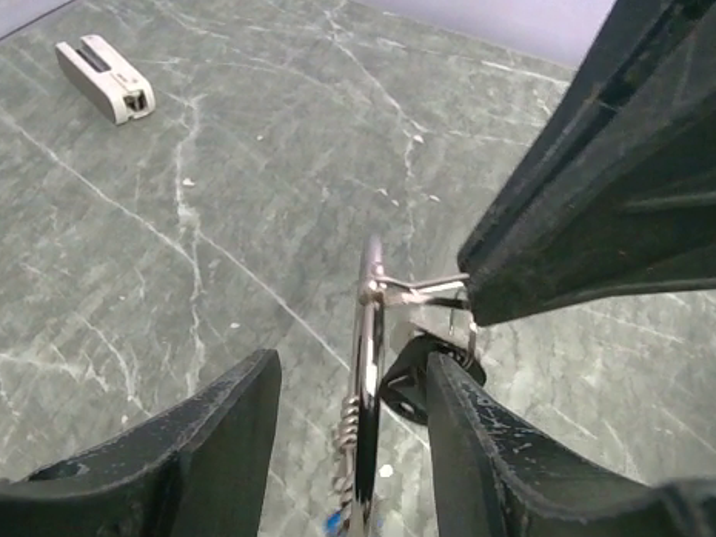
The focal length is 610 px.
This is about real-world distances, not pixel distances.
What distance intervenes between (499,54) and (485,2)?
0.09m

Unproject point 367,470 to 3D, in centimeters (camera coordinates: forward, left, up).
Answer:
(12.8, -0.2, -4.3)

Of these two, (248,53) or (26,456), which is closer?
(26,456)

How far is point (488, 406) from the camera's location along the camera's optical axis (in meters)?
0.11

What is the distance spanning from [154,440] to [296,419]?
25.5 centimetres

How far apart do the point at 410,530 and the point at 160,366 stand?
0.17 metres

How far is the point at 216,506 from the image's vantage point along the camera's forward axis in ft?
0.34

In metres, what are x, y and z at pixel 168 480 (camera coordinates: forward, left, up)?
(0.084, 0.027, -0.030)

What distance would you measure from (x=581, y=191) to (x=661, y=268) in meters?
0.03

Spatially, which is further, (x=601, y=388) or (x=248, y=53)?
(x=248, y=53)

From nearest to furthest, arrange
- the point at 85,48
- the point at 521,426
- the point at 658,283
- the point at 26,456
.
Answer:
the point at 521,426
the point at 658,283
the point at 26,456
the point at 85,48

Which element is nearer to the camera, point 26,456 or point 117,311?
point 26,456

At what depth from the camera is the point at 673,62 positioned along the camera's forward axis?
9.2 centimetres

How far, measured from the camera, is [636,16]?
0.332ft

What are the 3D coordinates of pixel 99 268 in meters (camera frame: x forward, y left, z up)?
(0.400, 0.170, 0.000)

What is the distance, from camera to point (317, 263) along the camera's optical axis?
16.43 inches

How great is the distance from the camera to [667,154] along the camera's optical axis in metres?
0.10

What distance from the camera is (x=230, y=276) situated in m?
0.40

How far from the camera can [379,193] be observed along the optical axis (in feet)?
1.54

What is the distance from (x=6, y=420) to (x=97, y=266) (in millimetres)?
114

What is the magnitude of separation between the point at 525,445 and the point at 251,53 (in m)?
0.57

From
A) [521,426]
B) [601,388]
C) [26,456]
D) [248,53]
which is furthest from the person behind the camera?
[248,53]

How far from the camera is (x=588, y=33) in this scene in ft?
2.12
